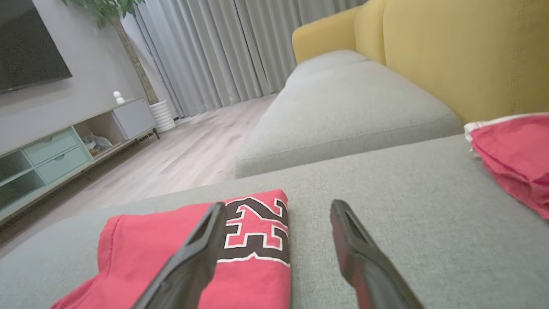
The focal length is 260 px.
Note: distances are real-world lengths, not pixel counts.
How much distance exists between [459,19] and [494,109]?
0.709ft

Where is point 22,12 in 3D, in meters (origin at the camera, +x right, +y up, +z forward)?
(-2.083, 1.178, 2.185)

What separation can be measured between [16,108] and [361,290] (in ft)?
9.302

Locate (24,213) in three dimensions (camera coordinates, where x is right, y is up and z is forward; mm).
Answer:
(-1902, -444, 1865)

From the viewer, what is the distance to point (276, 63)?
3602 mm

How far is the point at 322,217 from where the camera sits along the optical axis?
0.865 feet

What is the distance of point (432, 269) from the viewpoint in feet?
0.582

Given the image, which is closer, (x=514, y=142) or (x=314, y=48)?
(x=514, y=142)

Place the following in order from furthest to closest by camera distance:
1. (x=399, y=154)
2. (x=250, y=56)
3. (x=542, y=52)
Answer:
(x=250, y=56) → (x=542, y=52) → (x=399, y=154)

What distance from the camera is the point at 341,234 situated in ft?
0.291

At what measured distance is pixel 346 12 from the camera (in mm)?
2601

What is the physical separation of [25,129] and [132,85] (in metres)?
1.443

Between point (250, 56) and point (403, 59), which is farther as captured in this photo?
point (250, 56)

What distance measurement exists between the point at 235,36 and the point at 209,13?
16.62 inches

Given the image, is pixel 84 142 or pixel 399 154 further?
pixel 84 142

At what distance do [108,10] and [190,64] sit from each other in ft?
3.659

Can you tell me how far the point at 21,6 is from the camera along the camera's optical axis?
2.191m

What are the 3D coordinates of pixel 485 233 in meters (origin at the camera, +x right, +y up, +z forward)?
(0.168, -0.062, 0.194)

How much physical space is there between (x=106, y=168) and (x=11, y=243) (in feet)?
3.618

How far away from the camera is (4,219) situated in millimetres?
1533

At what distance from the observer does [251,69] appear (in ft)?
12.138

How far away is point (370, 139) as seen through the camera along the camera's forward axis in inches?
22.54

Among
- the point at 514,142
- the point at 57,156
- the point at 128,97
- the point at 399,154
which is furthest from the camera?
the point at 128,97
